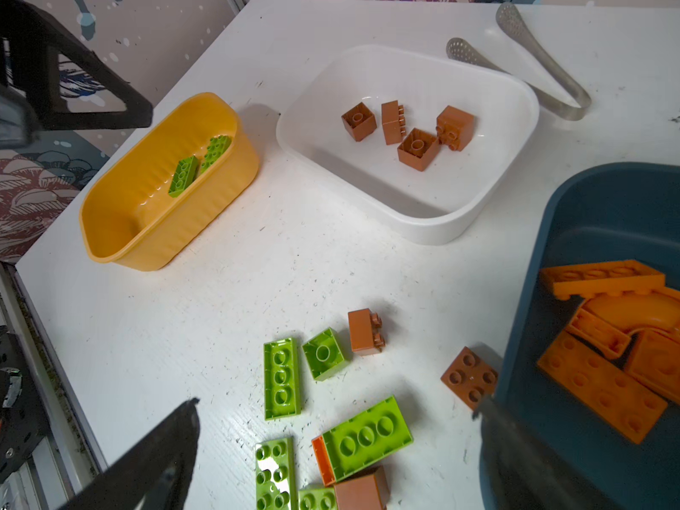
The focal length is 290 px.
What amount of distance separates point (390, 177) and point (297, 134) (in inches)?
5.00

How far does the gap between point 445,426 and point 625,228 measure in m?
0.205

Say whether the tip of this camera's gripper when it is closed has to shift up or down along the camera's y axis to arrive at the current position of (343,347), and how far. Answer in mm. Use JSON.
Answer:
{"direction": "down", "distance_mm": 33}

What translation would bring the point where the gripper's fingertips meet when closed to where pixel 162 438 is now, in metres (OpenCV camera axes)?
(-0.046, -0.003, -0.019)

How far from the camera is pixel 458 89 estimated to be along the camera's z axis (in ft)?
0.960

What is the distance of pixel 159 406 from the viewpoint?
1.025 feet

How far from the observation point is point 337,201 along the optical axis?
0.342 meters

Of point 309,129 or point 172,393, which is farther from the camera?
point 309,129

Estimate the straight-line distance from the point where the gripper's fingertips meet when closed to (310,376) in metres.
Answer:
0.188

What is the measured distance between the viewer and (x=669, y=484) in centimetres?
17.5

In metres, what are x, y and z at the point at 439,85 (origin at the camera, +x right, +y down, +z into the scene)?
(0.107, -0.171, 0.305)

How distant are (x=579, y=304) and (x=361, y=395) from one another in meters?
0.188

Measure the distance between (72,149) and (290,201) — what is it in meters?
0.532

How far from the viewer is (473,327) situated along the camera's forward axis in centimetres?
24.4

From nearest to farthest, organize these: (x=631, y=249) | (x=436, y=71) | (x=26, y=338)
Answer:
(x=631, y=249)
(x=436, y=71)
(x=26, y=338)

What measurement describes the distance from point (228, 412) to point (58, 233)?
49.6cm

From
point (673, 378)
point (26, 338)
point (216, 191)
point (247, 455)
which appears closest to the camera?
point (673, 378)

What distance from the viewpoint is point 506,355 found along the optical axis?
173mm

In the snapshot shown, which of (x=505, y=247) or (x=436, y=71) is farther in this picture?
(x=436, y=71)

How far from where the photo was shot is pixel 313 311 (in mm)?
297

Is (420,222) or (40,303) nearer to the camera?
(420,222)

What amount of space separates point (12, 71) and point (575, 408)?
1.360 feet

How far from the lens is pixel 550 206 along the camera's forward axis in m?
0.197

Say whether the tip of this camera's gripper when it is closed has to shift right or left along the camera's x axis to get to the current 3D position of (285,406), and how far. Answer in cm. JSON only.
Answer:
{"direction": "left", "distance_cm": 4.8}

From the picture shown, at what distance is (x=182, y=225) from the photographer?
1.191ft

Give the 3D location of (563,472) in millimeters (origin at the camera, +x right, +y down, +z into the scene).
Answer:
(49, 45, 63)

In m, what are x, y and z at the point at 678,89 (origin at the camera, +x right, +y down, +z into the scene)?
(0.320, -0.147, 0.266)
